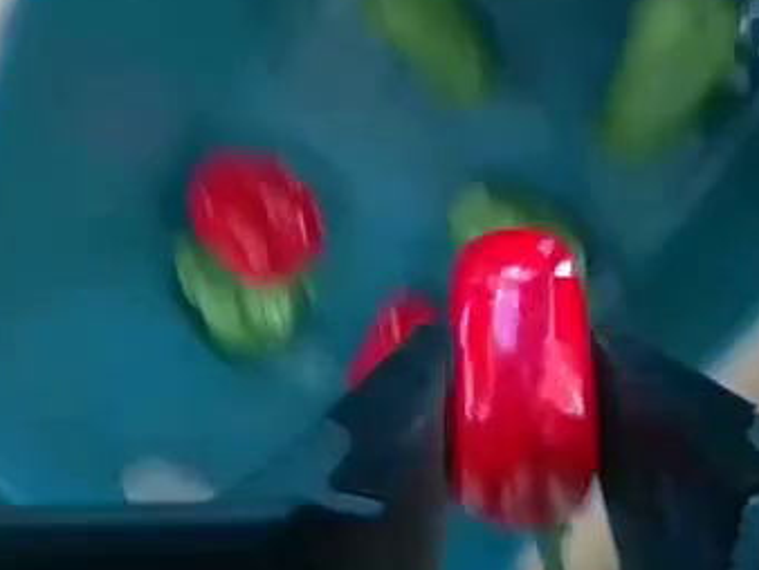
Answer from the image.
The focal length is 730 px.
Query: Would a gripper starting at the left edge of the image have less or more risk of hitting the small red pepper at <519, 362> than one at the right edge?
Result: less
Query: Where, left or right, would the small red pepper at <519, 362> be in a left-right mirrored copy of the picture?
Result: left
